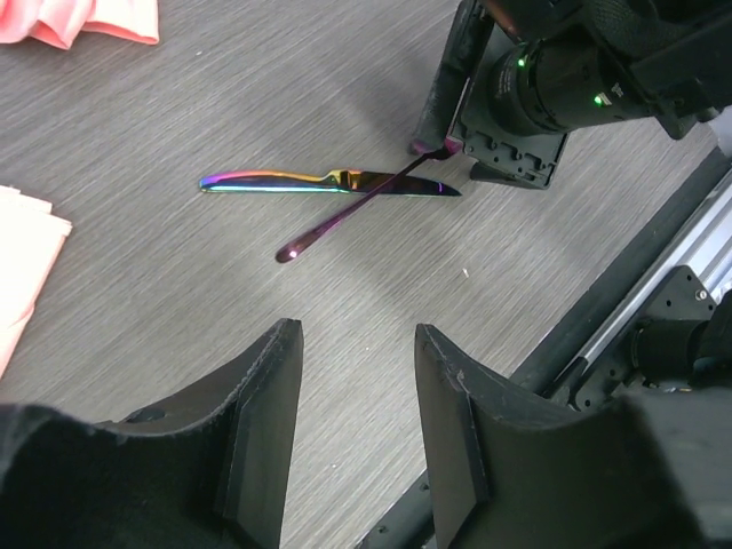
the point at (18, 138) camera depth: 0.307 meters
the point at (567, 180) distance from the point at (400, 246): 0.191 meters
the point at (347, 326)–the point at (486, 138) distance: 0.174 meters
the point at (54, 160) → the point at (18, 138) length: 0.026 meters
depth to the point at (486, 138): 0.299 meters
